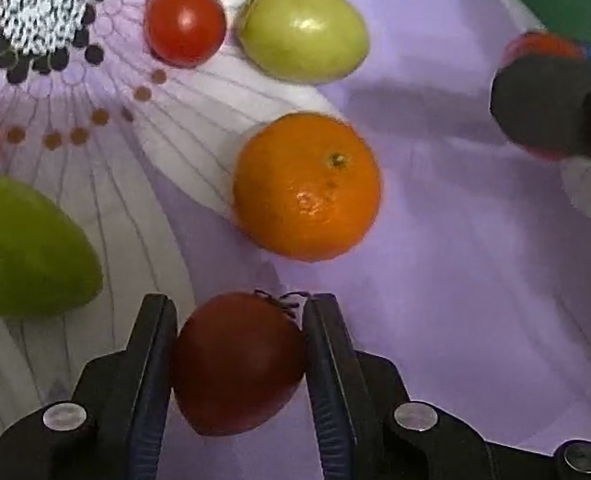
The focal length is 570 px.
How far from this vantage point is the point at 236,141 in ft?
0.593

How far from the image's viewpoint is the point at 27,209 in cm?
12.2

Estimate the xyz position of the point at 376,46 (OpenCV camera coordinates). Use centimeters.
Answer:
(3.3, -7.5, 21.3)

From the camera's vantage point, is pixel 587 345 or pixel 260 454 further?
pixel 587 345

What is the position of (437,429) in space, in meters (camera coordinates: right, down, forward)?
(0.021, 0.029, 0.080)

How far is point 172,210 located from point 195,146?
0.024 metres

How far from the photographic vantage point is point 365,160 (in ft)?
0.506

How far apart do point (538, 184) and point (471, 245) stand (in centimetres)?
3.9

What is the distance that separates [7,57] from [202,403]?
0.123m

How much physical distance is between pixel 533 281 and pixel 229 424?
0.131 metres

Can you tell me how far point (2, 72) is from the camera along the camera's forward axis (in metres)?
0.154

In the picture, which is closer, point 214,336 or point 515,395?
point 214,336

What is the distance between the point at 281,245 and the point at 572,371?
11.6cm

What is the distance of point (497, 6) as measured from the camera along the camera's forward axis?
0.219 metres

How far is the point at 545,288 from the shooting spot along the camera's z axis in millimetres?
196

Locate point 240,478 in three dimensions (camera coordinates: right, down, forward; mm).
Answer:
(-13, 62, 137)

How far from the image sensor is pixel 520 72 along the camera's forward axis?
9.9cm

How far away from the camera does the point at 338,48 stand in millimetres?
183

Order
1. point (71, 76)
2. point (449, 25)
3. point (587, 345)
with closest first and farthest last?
point (71, 76) < point (587, 345) < point (449, 25)

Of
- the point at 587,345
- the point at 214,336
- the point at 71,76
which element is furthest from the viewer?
the point at 587,345

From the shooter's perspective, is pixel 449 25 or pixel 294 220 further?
pixel 449 25

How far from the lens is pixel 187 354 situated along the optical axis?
113mm

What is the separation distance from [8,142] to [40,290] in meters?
0.057
